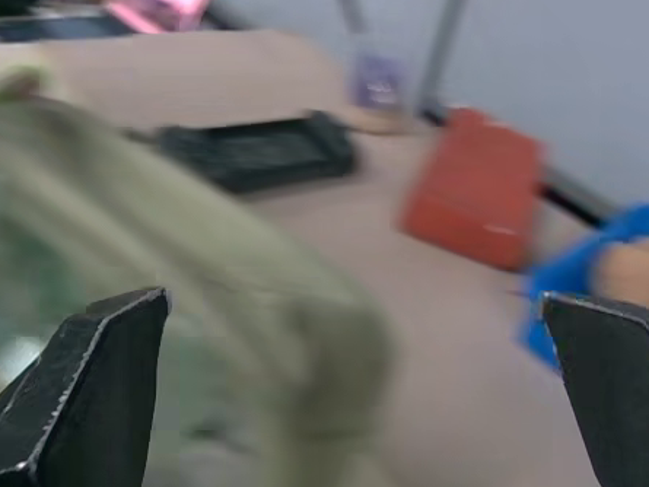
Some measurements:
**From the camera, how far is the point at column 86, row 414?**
Looks like 6.6 cm.

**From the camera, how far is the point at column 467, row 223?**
Looks like 52.8 cm.

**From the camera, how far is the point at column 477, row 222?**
Looks like 52.6 cm.

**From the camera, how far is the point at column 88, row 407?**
Looks like 6.7 cm.

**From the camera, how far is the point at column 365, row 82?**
Looks like 70.7 cm.

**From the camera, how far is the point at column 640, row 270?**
Looks like 47.6 cm.

